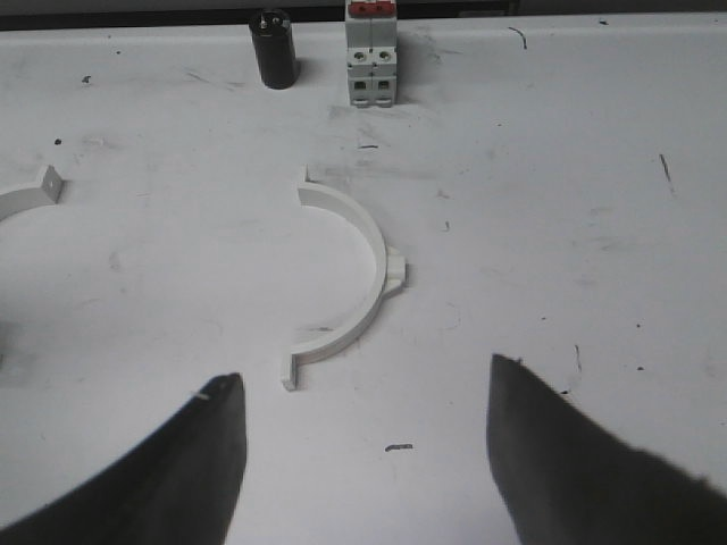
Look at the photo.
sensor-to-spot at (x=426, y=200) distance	0.39 m.
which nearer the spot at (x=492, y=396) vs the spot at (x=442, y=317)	The spot at (x=492, y=396).
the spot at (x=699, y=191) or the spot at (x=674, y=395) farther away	The spot at (x=699, y=191).
